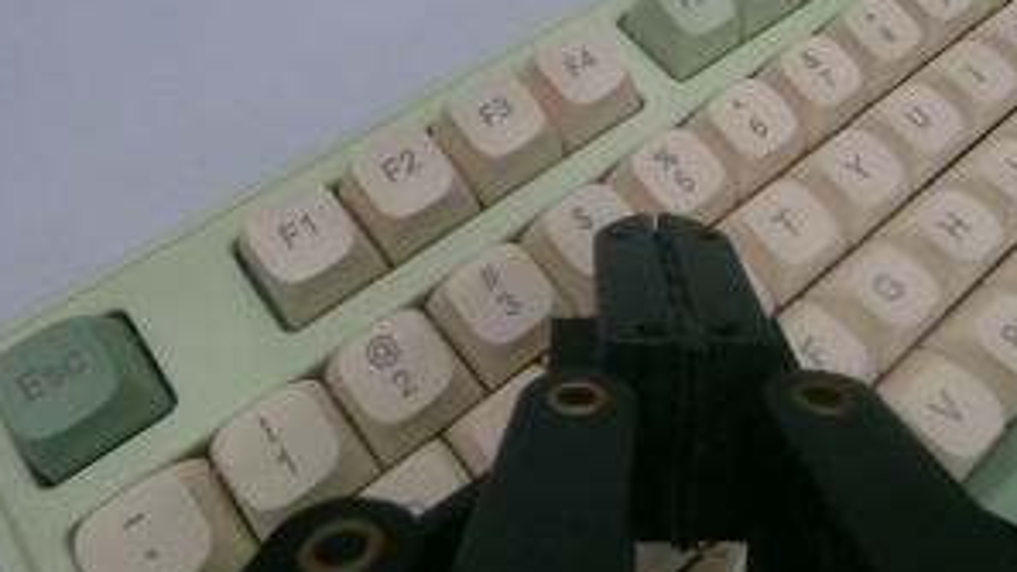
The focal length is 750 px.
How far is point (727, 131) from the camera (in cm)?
13.3
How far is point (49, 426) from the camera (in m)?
0.099
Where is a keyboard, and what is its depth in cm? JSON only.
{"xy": [946, 80], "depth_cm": 14.7}
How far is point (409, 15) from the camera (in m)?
0.194
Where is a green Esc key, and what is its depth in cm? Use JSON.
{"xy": [73, 381], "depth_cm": 10.2}
